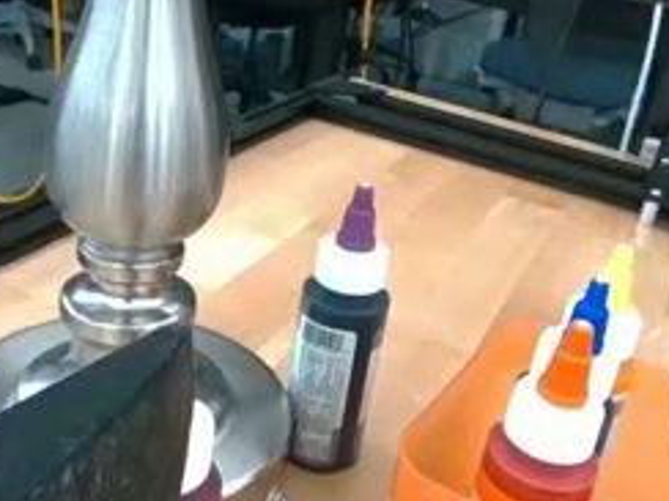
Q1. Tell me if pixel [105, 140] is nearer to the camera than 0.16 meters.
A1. no

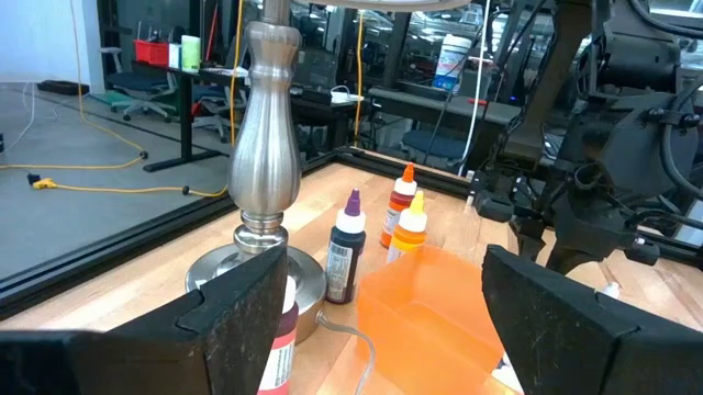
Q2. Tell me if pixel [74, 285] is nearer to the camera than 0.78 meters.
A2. yes

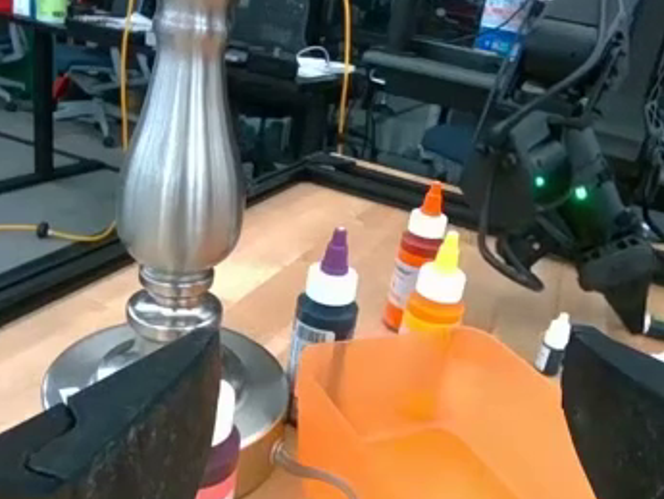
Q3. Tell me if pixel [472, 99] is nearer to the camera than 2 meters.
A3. yes

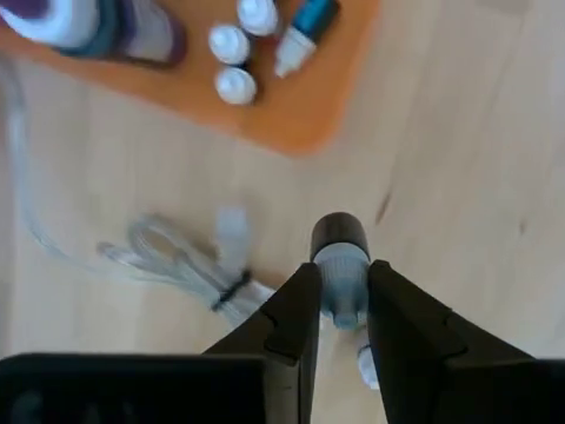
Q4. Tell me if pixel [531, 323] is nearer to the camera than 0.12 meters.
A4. no

